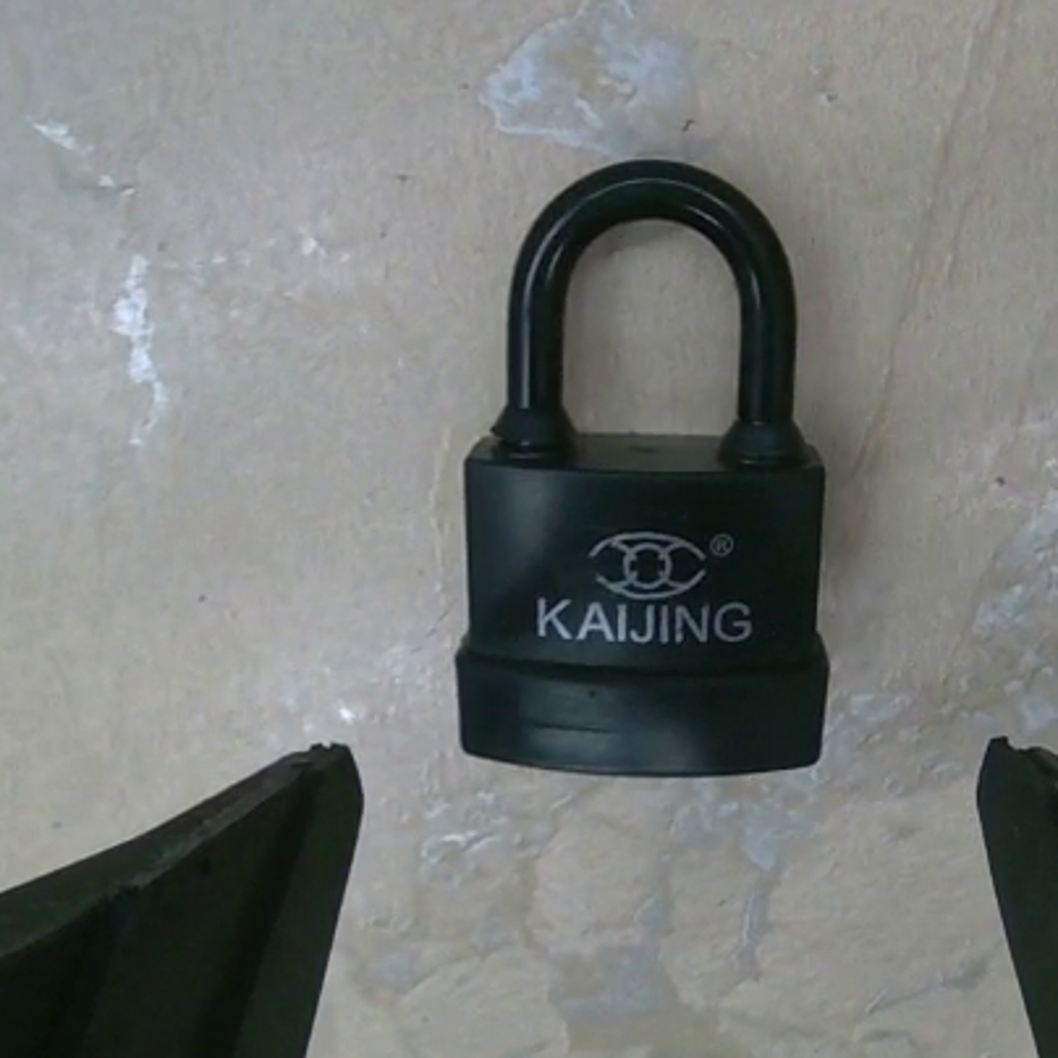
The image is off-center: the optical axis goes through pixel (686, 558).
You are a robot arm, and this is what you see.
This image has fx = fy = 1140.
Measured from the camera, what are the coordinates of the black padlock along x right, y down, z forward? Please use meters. [-0.006, 0.014, 0.168]
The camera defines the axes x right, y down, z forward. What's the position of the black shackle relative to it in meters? [-0.007, -0.051, 0.158]
